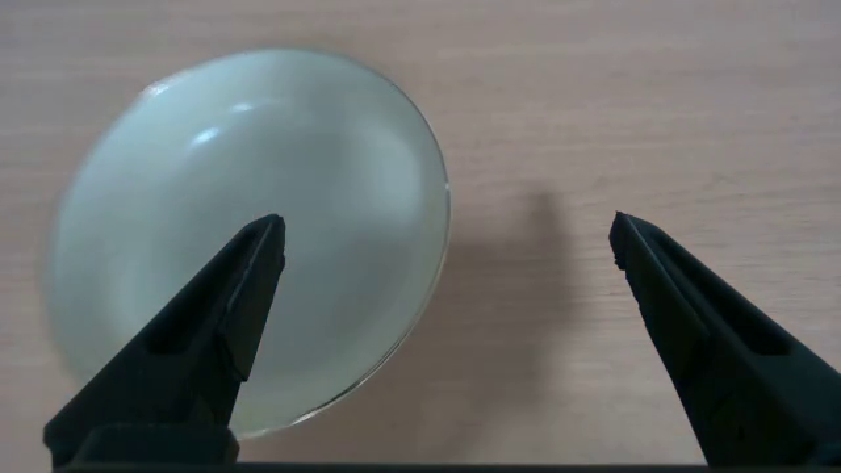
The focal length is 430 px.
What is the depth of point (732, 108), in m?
0.184
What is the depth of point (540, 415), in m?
0.142
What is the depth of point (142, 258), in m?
0.176
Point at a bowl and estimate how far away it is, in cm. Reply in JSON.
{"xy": [279, 132], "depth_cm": 19.7}
